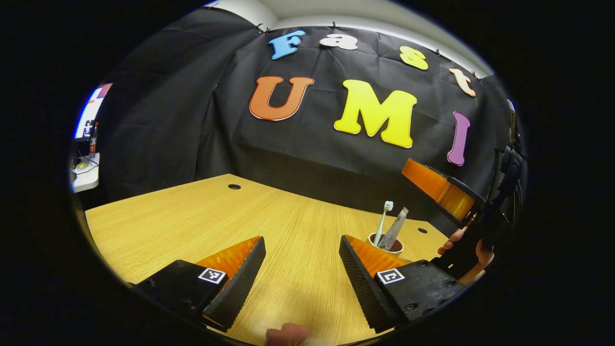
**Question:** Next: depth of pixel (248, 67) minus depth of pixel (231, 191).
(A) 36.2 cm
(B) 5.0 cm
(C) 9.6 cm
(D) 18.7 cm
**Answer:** (C)

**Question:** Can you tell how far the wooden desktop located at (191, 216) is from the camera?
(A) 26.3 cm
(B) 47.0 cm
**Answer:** (A)

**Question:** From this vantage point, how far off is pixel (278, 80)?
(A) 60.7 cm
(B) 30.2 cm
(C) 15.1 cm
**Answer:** (A)

